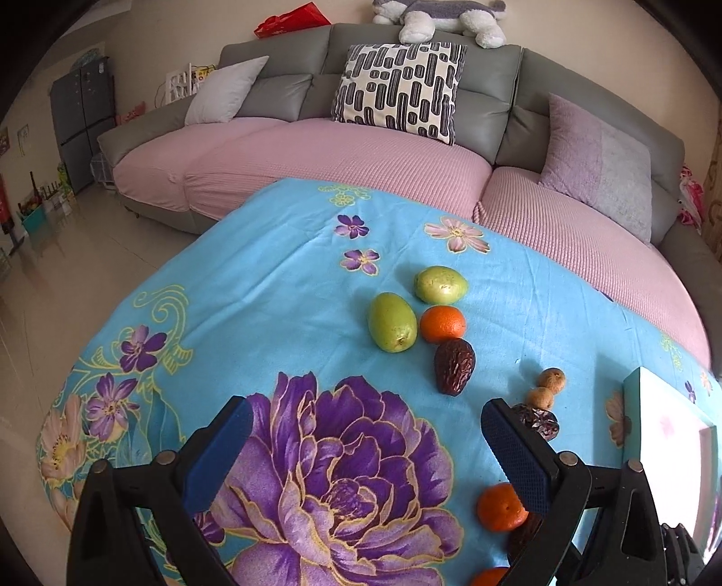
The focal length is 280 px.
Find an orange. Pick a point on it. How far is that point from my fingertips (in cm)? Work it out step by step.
Where the fingertips would meet: at (365, 389), depth ≈ 13.1 cm
Orange: at (442, 322), depth ≈ 21.7 cm
Forward = object depth − fingertip depth = 21.7 − 13.1 = 8.6 cm
Right of the fingertips ≈ 6.2 cm
Down from the fingertips ≈ -3.1 cm
Total distance = √(forward² + right² + down²) = √(8.6² + 6.2² + (-3.1)²) = 11.0 cm
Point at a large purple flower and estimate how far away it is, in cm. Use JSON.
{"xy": [339, 483], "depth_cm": 15.4}
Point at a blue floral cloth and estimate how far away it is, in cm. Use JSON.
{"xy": [359, 474], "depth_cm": 15.9}
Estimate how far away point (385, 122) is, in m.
0.655
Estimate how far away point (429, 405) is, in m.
0.196
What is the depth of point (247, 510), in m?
0.135
